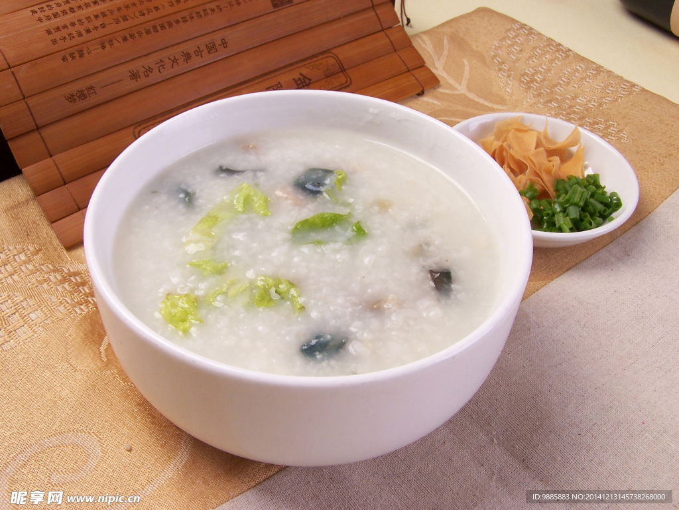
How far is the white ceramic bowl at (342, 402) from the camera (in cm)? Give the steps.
Opposite edges: (86, 261), (531, 261)
Real size ~ 17.4 cm
Apparent size = 531 - 86 = 445 px
Focal length ~ 740 px
Depth = focal length * real size / apparent size = 740 * 17.4 / 445 = 28.9 cm
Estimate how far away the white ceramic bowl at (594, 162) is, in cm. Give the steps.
Opposite edges: (495, 112), (584, 242)
Real size ~ 7.8 cm
Apparent size = sqrt((584 - 495)**2 + (242 - 112)**2) = 158 px
Depth = focal length * real size / apparent size = 740 * 7.8 / 158 = 36.5 cm
